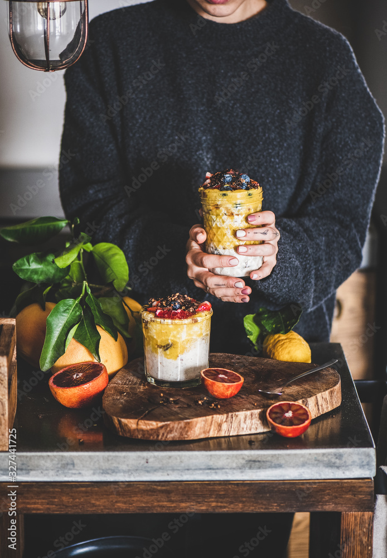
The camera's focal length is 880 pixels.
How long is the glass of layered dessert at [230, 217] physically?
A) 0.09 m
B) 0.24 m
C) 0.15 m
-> C
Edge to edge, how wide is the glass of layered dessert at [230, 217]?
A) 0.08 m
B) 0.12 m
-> A
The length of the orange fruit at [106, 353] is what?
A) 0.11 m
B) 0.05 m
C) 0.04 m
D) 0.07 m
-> A
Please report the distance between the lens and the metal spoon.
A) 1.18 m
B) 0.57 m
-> A
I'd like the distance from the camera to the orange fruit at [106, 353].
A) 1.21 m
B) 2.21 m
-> A
